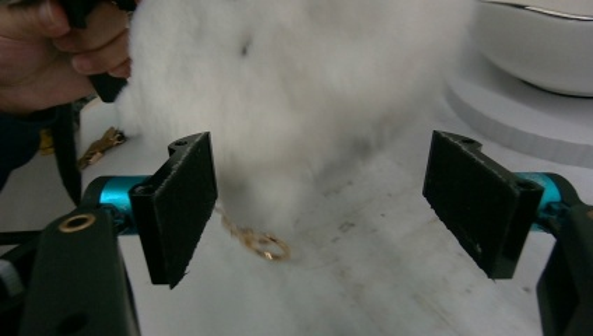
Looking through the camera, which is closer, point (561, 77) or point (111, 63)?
point (561, 77)

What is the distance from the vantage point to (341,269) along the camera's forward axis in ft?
0.502

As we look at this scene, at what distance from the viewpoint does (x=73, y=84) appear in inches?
9.01

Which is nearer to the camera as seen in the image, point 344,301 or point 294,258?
point 344,301

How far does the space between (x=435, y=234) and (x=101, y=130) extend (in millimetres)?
376

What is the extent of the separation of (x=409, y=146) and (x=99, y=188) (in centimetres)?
16.6

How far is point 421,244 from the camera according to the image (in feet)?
0.486

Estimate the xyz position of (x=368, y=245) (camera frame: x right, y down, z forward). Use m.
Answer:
(0.037, 0.040, 0.156)

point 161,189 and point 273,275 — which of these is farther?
point 273,275

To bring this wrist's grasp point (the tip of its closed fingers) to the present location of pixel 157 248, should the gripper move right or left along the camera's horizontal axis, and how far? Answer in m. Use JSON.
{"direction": "left", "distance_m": 0.041}

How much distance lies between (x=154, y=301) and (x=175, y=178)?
0.441 feet

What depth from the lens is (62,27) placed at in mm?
177

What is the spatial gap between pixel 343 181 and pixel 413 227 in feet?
0.167

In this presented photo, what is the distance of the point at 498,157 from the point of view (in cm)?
16.5

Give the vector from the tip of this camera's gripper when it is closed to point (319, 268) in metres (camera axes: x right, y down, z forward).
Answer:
(0.003, 0.045, 0.045)

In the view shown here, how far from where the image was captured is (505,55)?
0.148 meters

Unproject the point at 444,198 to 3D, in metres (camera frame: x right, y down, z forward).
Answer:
(0.049, 0.010, 0.101)

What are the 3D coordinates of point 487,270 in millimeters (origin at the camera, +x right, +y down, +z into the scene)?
(52, 28, 82)

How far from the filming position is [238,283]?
0.546ft

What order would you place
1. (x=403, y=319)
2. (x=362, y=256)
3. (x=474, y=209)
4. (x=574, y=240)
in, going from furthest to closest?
(x=362, y=256) > (x=403, y=319) > (x=474, y=209) > (x=574, y=240)

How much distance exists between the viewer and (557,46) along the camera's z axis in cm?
12.6

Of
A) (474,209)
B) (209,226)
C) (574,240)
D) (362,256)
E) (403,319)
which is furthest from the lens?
(209,226)

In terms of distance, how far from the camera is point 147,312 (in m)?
0.173

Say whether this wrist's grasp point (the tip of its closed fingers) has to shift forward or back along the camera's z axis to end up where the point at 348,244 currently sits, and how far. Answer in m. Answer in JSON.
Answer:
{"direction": "forward", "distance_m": 0.048}

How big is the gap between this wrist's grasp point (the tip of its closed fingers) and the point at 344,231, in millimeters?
63

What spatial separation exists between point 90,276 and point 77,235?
0.048 ft
